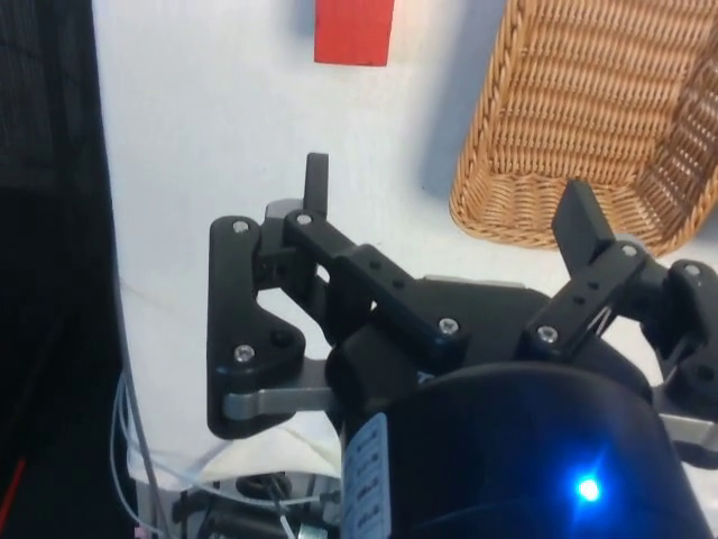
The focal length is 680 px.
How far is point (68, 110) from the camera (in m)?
1.419
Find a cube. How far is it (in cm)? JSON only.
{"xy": [353, 32], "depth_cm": 44.3}
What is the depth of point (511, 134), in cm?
53.6
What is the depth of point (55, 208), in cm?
157.2
